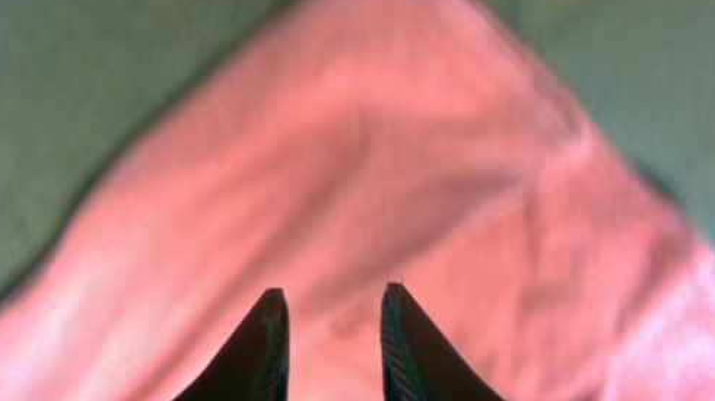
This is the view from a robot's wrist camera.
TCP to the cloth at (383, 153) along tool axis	12.9 cm.
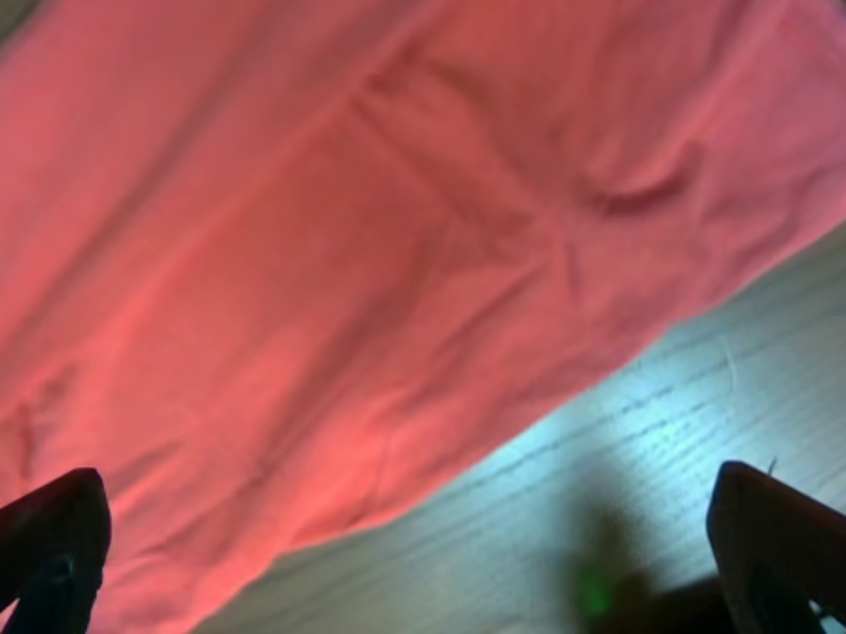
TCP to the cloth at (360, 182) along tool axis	21.7 cm.
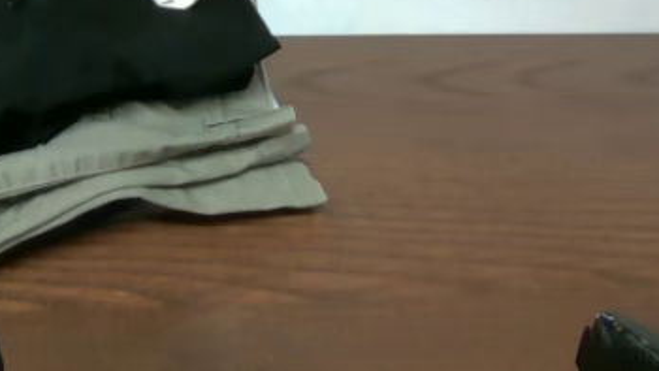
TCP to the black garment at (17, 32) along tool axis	25.4 cm.
